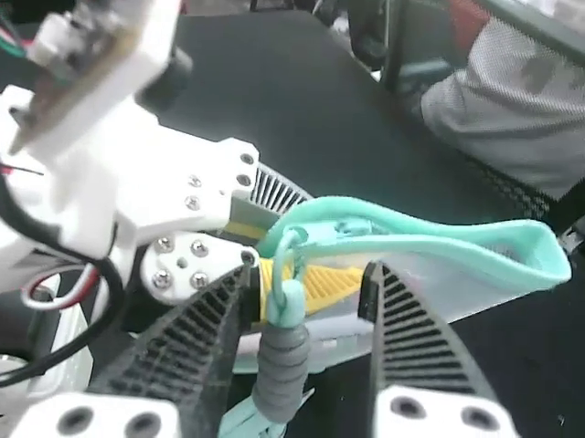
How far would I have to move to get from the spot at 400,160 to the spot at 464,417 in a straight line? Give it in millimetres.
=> about 419 mm
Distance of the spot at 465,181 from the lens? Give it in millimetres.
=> about 474 mm
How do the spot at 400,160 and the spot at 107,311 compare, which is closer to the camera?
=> the spot at 107,311
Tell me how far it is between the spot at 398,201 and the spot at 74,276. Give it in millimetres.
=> about 307 mm
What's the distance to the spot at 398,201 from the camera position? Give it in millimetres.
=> about 435 mm
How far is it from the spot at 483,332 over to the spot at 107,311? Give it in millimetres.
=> about 339 mm
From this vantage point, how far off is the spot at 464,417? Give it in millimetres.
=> about 76 mm
